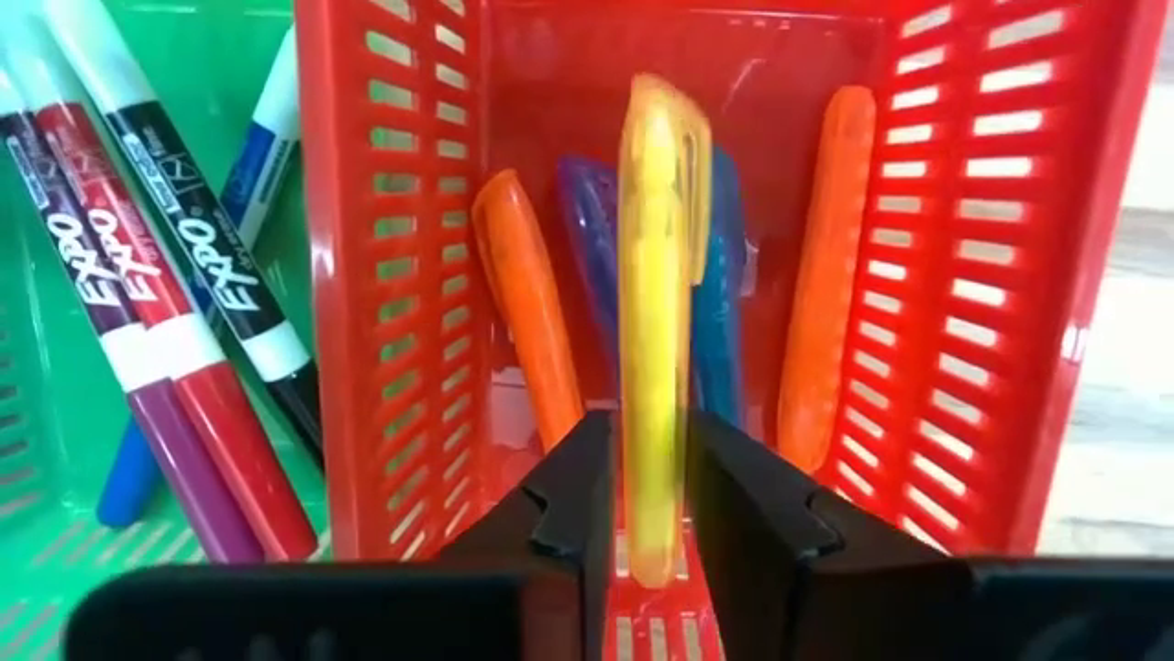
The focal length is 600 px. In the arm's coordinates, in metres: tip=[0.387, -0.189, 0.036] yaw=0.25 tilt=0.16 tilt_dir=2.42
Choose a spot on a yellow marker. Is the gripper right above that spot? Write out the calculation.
Yellow marker: at (650, 347)
Where the gripper would land: (657, 435)
Offset right in the picture ~ -0.003 m
Offset up in the picture ~ 0.018 m
Picture right, in the arm's axes = (cos(yaw), sin(yaw)) = (cos(0.25), sin(0.25)) = (0.969, 0.247)
Picture up, in the arm's axes = (-sin(yaw), cos(yaw)) = (-0.247, 0.969)
Move = offset right * picture right + offset up * picture up = -0.003 * (0.969, 0.247) + 0.018 * (-0.247, 0.969) = (-0.007, 0.017) m
Goal = tip + move = (0.387, -0.189) + (-0.007, 0.017) = (0.380, -0.172) m
Distance to move = sqrt((-0.007)**2 + 0.017**2) = 0.018 m
Lined up (within 0.02 m)? 0.018 < 0.02, so yes
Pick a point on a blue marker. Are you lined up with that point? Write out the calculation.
Blue marker: at (276, 129)
Where the gripper would land: (657, 435)
Offset right in the picture ~ -0.084 m
Offset up in the picture ~ 0.056 m
Picture right, in the arm's axes = (cos(yaw), sin(yaw)) = (cos(0.25), sin(0.25)) = (0.969, 0.247)
Picture up, in the arm's axes = (-sin(yaw), cos(yaw)) = (-0.247, 0.969)
Move = offset right * picture right + offset up * picture up = -0.084 * (0.969, 0.247) + 0.056 * (-0.247, 0.969) = (-0.095, 0.034) m
Goal = tip + move = (0.387, -0.189) + (-0.095, 0.034) = (0.292, -0.155) m
Distance to move = sqrt((-0.095)**2 + 0.034**2) = 0.101 m
Lined up (within 0.02 m)? 0.101 >= 0.02, so no
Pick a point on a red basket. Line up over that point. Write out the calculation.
Red basket: at (459, 89)
Where the gripper would land: (657, 435)
Offset right in the picture ~ -0.043 m
Offset up in the picture ~ 0.064 m
Picture right, in the arm's axes = (cos(yaw), sin(yaw)) = (cos(0.25), sin(0.25)) = (0.969, 0.247)
Picture up, in the arm's axes = (-sin(yaw), cos(yaw)) = (-0.247, 0.969)
Move = offset right * picture right + offset up * picture up = -0.043 * (0.969, 0.247) + 0.064 * (-0.247, 0.969) = (-0.057, 0.051) m
Goal = tip + move = (0.387, -0.189) + (-0.057, 0.051) = (0.330, -0.138) m
Distance to move = sqrt((-0.057)**2 + 0.051**2) = 0.076 m
Lined up already (within 0.02 m)? 0.076 >= 0.02, so no
